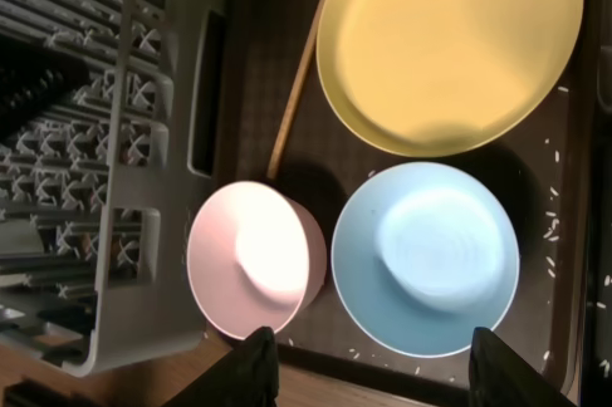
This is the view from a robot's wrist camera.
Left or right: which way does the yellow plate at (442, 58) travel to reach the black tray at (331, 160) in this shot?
Left
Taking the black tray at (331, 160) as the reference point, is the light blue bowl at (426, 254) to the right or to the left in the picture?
Right
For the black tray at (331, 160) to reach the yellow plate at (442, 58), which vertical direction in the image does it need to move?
Up
